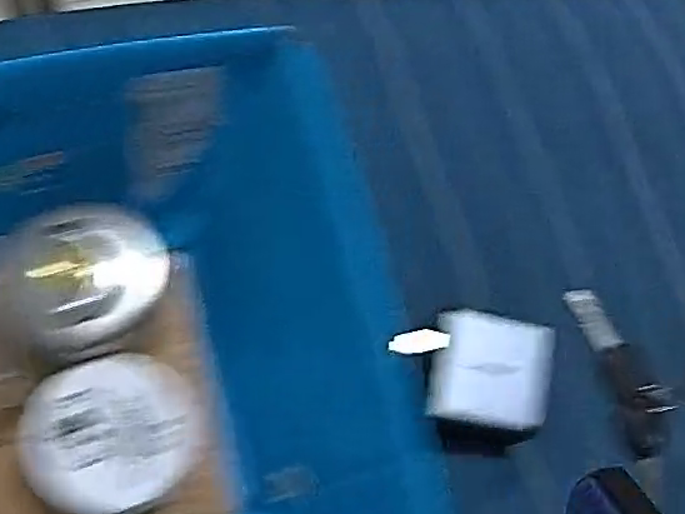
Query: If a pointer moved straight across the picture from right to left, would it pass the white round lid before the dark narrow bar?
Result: no
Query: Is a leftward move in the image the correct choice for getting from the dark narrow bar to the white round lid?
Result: yes
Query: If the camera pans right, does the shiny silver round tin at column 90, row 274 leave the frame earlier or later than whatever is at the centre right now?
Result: earlier
